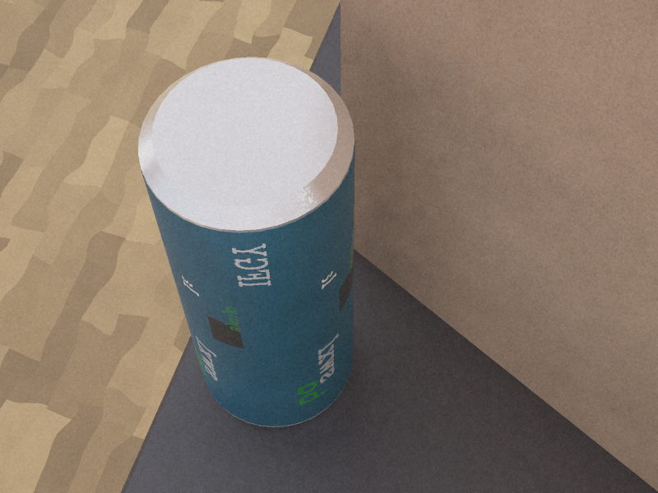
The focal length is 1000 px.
I want the one farther from the camera, point (347, 199) or point (389, 483). Answer in JSON.
=> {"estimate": "point (389, 483)"}
How far does point (386, 466) sit from point (253, 235)? [cm] Round it. Answer in JSON.
=> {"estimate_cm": 13}
What depth does the camera see the can near (258, 231) at? [cm] Round it. Answer in JSON.
=> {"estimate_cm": 23}
